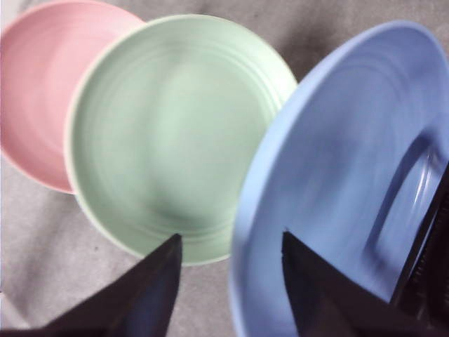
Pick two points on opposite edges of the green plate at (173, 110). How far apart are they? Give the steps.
Real size ≈ 18.9 cm
Edge pixels: (123, 247), (215, 17)
Size in pixels = √((215 − 123)² + (247 − 17)²) = 248 px
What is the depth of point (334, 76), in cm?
13.2
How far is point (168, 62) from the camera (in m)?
0.255
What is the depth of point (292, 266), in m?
0.102
